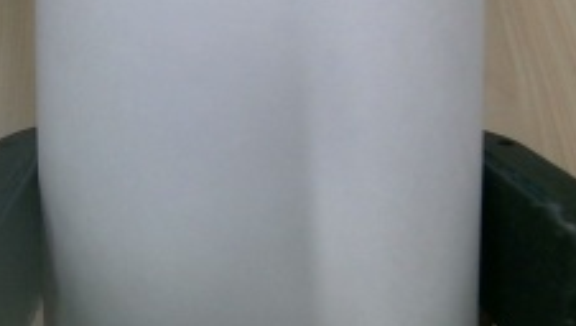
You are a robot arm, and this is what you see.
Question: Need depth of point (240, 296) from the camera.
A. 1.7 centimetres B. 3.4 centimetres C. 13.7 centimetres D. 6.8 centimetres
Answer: D. 6.8 centimetres

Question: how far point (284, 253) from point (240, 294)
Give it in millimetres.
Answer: 7 millimetres

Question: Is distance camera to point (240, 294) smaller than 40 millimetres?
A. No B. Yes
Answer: A. No

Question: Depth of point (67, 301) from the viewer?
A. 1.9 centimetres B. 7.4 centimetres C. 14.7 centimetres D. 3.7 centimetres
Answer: B. 7.4 centimetres

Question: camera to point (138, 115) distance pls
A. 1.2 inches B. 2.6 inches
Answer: B. 2.6 inches

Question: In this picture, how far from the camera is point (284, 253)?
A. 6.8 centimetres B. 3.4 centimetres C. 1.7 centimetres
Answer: A. 6.8 centimetres

